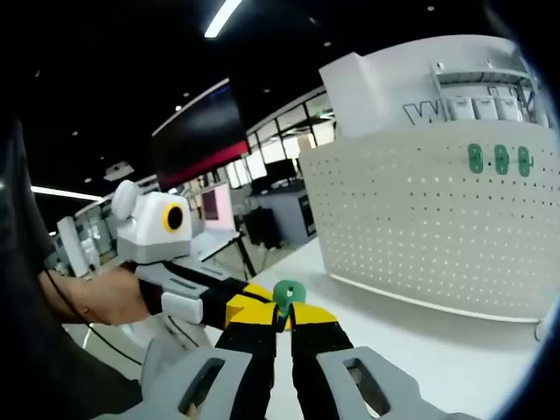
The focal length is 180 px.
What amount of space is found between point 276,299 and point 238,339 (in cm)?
6.3

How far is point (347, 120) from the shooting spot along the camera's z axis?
2378mm

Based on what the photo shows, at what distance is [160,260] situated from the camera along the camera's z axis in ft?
0.457

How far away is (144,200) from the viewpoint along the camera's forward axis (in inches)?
5.21

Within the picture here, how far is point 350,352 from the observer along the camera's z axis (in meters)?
0.052

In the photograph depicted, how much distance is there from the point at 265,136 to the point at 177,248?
5.283 m

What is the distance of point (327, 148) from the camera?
377mm

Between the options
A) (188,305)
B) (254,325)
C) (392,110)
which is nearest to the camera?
(254,325)

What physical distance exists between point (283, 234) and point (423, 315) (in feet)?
8.201

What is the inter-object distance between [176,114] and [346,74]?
256.1 centimetres

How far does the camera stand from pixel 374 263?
387 mm

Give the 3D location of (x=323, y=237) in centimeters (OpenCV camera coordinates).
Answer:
(10.9, 5.7, 50.0)

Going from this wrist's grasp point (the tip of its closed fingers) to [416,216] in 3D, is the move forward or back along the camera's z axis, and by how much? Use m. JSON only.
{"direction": "forward", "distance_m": 0.145}

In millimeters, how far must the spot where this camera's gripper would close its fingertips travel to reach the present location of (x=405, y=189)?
271

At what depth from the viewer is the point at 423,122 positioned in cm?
172.4

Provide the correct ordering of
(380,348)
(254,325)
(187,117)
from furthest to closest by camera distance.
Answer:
(187,117)
(380,348)
(254,325)

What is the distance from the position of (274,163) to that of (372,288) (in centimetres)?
282.2

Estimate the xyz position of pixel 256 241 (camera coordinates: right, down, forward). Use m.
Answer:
(-0.417, 0.396, 2.874)

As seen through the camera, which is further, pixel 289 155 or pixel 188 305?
pixel 289 155

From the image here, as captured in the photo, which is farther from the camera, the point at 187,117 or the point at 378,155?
the point at 187,117

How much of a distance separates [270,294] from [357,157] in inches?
11.67

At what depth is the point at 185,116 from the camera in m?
0.654

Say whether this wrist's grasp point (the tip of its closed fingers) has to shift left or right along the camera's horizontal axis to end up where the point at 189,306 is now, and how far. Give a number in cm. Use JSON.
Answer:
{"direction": "left", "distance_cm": 7.8}

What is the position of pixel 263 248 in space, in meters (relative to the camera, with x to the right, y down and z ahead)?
(-0.304, 0.501, 2.845)

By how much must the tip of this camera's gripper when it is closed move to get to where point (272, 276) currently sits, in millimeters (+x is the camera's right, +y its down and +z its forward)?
(-49, 155, 495)

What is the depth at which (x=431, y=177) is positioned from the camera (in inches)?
8.86

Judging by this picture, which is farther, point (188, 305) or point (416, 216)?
point (416, 216)
